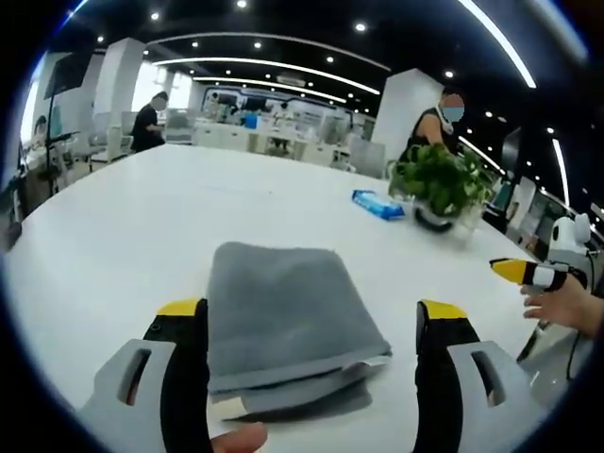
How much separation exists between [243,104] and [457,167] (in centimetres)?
575.8

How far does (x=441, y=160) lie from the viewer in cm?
52.0

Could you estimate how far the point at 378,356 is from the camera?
0.14 meters

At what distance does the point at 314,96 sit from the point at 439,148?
571.2cm

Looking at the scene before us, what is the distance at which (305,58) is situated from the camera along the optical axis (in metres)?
3.44

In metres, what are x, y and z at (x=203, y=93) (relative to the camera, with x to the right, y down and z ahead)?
(-3.147, -3.689, 4.429)

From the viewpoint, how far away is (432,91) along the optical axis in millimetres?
2485

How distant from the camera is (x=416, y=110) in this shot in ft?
8.57

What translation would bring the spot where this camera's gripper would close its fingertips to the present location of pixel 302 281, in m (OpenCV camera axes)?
(-0.006, 0.018, 0.087)

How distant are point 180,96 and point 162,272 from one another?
6.53 metres

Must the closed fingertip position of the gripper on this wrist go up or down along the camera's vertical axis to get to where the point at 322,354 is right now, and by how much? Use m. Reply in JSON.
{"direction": "down", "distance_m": 0.062}

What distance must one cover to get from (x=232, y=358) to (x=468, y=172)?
704 mm

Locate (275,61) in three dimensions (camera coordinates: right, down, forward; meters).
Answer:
(-0.834, -3.746, 3.632)

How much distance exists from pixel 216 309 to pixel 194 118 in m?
2.70

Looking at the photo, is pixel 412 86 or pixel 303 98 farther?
pixel 303 98

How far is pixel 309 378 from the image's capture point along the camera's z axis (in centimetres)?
11.7

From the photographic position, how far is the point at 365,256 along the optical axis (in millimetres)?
369

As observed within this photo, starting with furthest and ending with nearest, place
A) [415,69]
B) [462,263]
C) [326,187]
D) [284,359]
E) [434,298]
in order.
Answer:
1. [415,69]
2. [326,187]
3. [462,263]
4. [434,298]
5. [284,359]

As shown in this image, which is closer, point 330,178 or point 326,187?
point 326,187

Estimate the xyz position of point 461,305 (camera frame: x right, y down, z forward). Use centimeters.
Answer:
(28.8, 16.4, 27.4)

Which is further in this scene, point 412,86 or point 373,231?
point 412,86

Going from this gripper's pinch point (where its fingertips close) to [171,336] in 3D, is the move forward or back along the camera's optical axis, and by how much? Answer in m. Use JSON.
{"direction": "back", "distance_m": 0.064}

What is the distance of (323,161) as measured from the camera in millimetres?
2725

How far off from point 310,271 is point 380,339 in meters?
0.11

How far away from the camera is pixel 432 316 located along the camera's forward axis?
7.8 cm

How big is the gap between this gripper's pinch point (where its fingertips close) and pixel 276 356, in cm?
6.6

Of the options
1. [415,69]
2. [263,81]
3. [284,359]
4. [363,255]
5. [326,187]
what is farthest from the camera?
[263,81]
